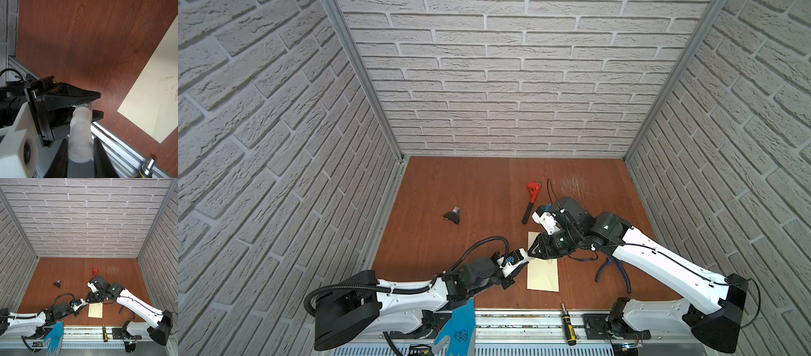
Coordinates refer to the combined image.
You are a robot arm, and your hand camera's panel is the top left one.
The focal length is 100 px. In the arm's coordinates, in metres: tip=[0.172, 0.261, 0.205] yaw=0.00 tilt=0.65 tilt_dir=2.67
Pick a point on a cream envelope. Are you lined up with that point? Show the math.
Cream envelope: at (175, 73)
Spot straight below the gripper: (79, 143)
Offset right in the picture ≈ 0.095 m
Offset up in the picture ≈ 0.054 m
Picture right, in the arm's axes = (cos(yaw), sin(yaw)) = (cos(0.00), sin(0.00)) = (1.000, 0.000)
Picture up, in the arm's axes = (-sin(yaw), cos(yaw)) = (0.000, 1.000)
Move = offset right * picture right + offset up * picture up = 0.095 * (1.000, 0.000) + 0.054 * (0.000, 1.000) = (0.095, 0.054) m
New position = tip + move = (0.172, 0.261) + (0.095, 0.054) = (0.267, 0.315) m
Length of the move = sqrt(0.095^2 + 0.054^2) = 0.109 m
Lined up (within 0.02 m)? 0.109 >= 0.02, so no
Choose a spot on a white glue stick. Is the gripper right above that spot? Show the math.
White glue stick: at (85, 108)
Spot straight below the gripper: (79, 143)
Offset right in the picture ≈ -0.016 m (measured parallel to the ground, though from here the point appears right of the landing spot)
Offset up in the picture ≈ 0.017 m
Picture right, in the arm's axes = (cos(yaw), sin(yaw)) = (cos(0.00), sin(0.00)) = (1.000, 0.000)
Picture up, in the arm's axes = (-sin(yaw), cos(yaw)) = (0.000, 1.000)
Move = offset right * picture right + offset up * picture up = -0.016 * (1.000, 0.000) + 0.017 * (0.000, 1.000) = (-0.016, 0.017) m
New position = tip + move = (0.172, 0.261) + (-0.016, 0.017) = (0.156, 0.278) m
Length of the move = sqrt((-0.016)^2 + 0.017^2) = 0.023 m
Lined up (within 0.02 m)? 0.023 >= 0.02, so no
